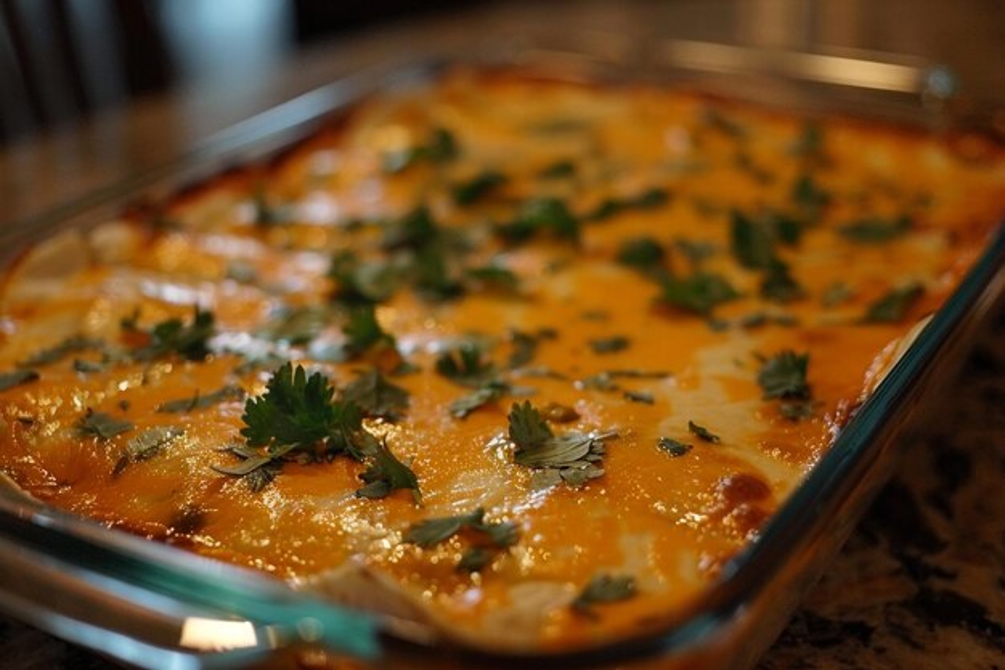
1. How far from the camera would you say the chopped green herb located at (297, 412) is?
~16.3 in
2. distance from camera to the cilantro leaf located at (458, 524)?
~15.0 in
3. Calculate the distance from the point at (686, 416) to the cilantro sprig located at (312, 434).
~3.8 in
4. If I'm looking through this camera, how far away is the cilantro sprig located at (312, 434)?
~16.2 in
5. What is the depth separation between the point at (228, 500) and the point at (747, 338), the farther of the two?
~2.9 in
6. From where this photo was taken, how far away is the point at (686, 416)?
~16.8 in
